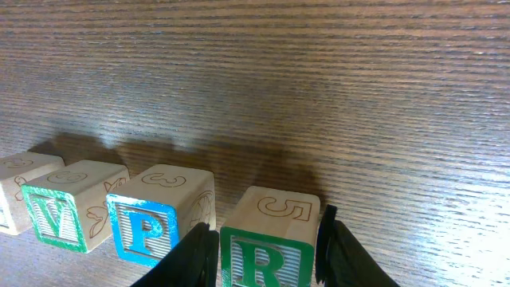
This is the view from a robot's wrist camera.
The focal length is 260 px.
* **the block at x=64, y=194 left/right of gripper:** left
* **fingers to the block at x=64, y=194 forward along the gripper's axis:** 1.3 centimetres
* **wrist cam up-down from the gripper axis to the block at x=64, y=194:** up: 0.9 centimetres
